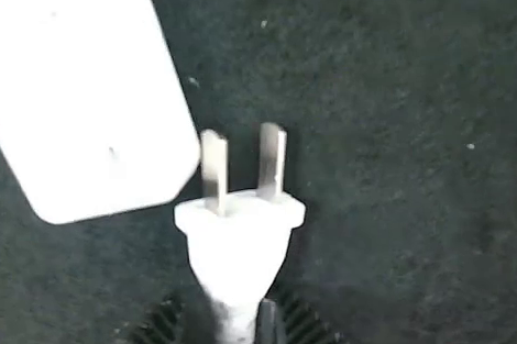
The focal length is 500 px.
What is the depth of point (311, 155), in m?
0.100
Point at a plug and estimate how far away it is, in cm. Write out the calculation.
Pixel: (235, 237)
Edges: (189, 255), (301, 224)
Size in pixels = √((301 − 189)² + (255 − 224)²) = 116 px
Real size ≈ 2.4 cm
Distance = focal length × real size / size in pixels = 500 × 2.4 / 116 = 10.3 cm
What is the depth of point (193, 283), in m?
0.118
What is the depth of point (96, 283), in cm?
12.1
